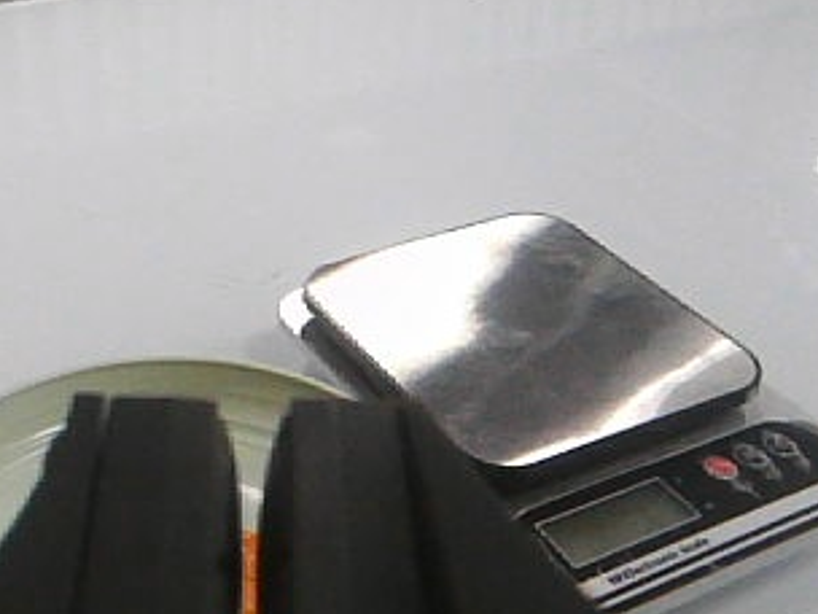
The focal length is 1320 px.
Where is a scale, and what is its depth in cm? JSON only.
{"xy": [593, 397], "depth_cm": 48.2}
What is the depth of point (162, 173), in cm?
70.4
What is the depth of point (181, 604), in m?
0.085
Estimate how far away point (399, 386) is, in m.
0.485
